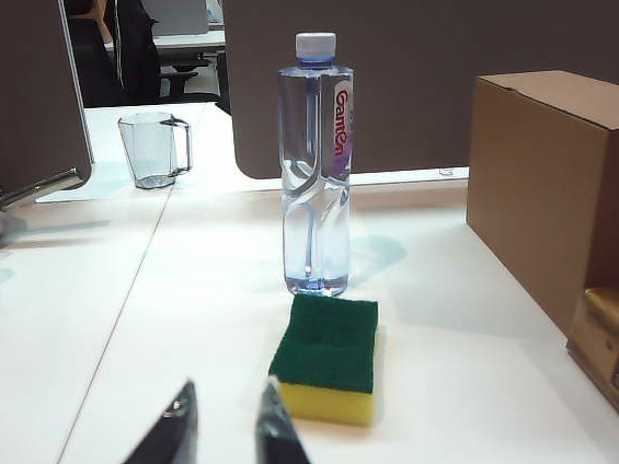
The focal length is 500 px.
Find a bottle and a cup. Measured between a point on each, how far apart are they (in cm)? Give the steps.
Bottle: pixel (314, 163), depth ≈ 41.2 cm
Cup: pixel (150, 150), depth ≈ 73.1 cm
Offset in the image plane ≈ 22.2 cm
Depth offset = 73.1 - 41.2 = 31.9 cm
Straight-line distance = √(offset in the image plane² + depth offset²) = √(22.2² + 31.9²) = 38.9 cm
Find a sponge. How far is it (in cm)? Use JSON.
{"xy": [329, 359], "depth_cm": 34.5}
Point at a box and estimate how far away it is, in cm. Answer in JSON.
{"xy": [542, 190], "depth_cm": 41.5}
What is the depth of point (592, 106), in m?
0.38
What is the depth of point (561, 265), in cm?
39.4
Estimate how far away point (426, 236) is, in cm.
57.3
